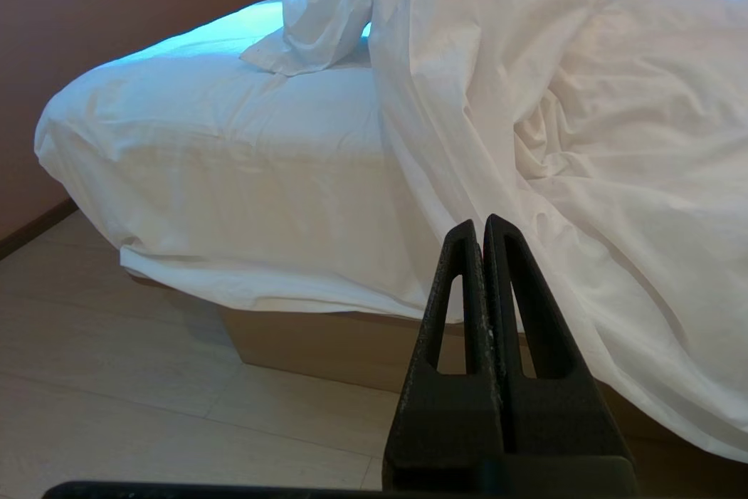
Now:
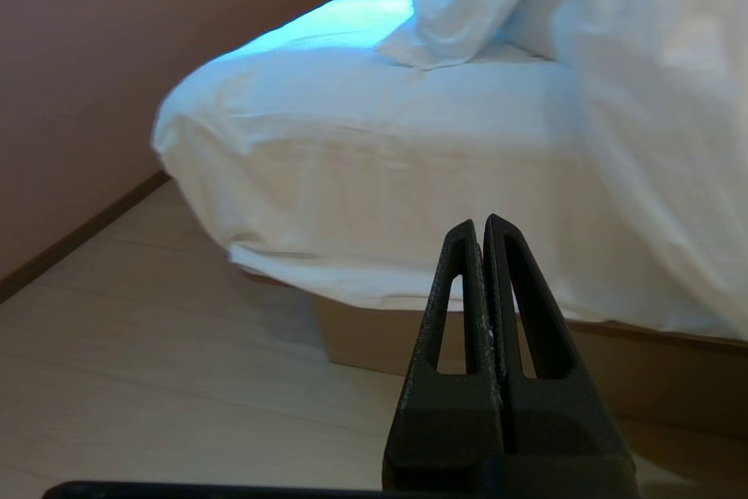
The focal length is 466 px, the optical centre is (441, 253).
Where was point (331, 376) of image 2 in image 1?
[242, 376]
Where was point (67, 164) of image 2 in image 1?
[1, 168]
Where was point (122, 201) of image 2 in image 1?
[64, 204]
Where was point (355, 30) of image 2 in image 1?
[245, 36]
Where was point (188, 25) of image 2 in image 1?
[135, 30]
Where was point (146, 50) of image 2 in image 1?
[89, 55]
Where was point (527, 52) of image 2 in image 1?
hidden
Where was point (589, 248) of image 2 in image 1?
[433, 249]
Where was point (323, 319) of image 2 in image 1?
[228, 321]
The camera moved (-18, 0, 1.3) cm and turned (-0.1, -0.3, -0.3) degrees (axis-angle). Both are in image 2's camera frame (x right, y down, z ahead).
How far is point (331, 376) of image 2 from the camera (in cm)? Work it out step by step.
In image 1: (242, 376)
Lens distortion: small
Corrected for the turn = (242, 376) rotated by (0.1, 0.3, 0.3) degrees = (244, 374)
Parallax in x = 244 - 331 = -87 px
Pixels from centre = 244 - 441 = -197 px
Depth = (focal length * move right - pixels from centre * move ahead) / parallax = (466 * (-18) - (-197) * 1.3) / (-87) = (-8388 - (-256.1)) / (-87) = -8131.9 / (-87) = 93.5 cm
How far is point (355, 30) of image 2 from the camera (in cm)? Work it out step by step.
In image 1: (245, 36)
Lens distortion: small
Corrected for the turn = (245, 36) rotated by (0.1, 0.3, 0.3) degrees = (249, 34)
Parallax in x = 249 - 355 = -106 px
Pixels from centre = 249 - 441 = -192 px
Depth = (focal length * move right - pixels from centre * move ahead) / parallax = (466 * (-18) - (-192) * 1.3) / (-106) = (-8388 - (-249.6)) / (-106) = -8138.4 / (-106) = 76.8 cm
